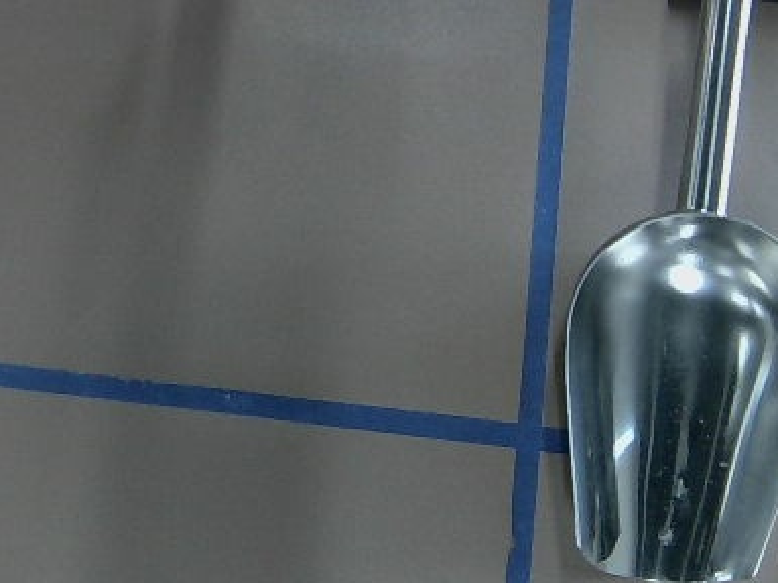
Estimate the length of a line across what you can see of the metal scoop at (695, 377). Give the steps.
Physical span ≈ 19.6 cm
Opposite edges: (695, 74), (695, 581)
Apparent span = 581 - 74 = 507 px
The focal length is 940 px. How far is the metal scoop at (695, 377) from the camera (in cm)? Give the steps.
Depth = focal length × physical span / apparent span = 940 × 19.6 / 507 = 36.3 cm
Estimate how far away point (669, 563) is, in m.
0.362
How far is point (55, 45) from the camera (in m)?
0.427
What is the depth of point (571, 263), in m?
0.403
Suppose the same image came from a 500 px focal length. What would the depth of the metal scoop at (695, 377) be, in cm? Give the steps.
Depth = focal length × physical span / apparent span = 500 × 19.6 / 507 = 19.3 cm
